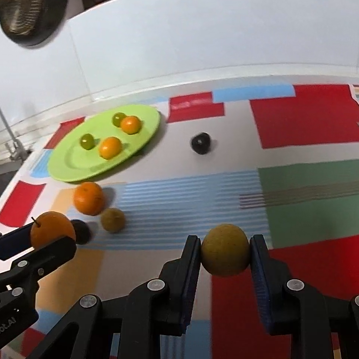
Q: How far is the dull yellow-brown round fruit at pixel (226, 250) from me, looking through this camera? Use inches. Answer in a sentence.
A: The dull yellow-brown round fruit at pixel (226, 250) has a depth from the camera of 4.1 inches.
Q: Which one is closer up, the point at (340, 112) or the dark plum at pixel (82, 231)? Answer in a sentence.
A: Of the point at (340, 112) and the dark plum at pixel (82, 231), nearest the camera position is the dark plum at pixel (82, 231).
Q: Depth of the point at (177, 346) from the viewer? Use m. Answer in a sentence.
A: From the viewpoint of this photo, the point at (177, 346) is 0.145 meters away.
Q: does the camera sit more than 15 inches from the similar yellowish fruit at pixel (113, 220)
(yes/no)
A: no
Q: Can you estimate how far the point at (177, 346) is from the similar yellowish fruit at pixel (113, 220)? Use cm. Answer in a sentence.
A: The actual distance between the similar yellowish fruit at pixel (113, 220) and the point at (177, 346) is close to 13.9 centimeters.
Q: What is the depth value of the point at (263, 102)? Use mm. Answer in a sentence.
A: The point at (263, 102) appears at a camera distance of 382 millimeters.
